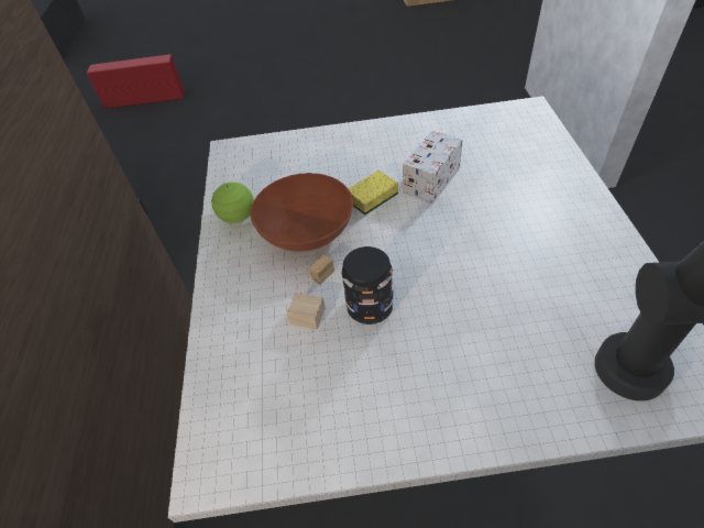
The jar near (367, 285) closer than 52 in to the lens?
(1) No
(2) Yes
(2) Yes

What's the camera depth reading for point (9, 261)?
(1) 19.5 in
(2) 30.7 in
(2) 30.7 in

Point (619, 300) from the jar near (367, 285), distance?
(1) 10.0 in
(2) 28.6 in
(3) 16.9 in
(4) 5.9 in
(3) 16.9 in

